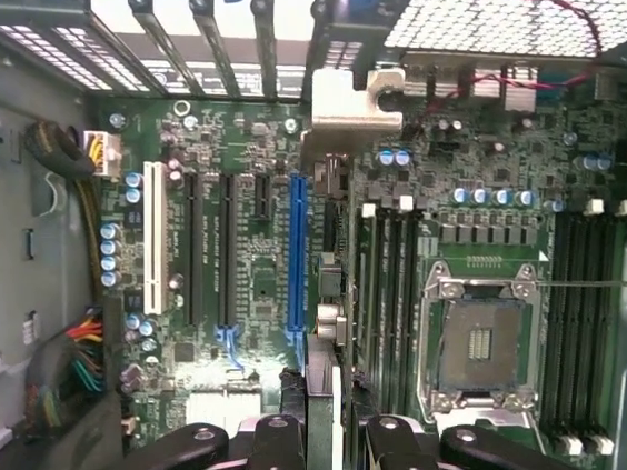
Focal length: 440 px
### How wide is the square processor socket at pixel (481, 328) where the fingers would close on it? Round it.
About 5 centimetres

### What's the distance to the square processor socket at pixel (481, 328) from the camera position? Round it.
About 27 centimetres

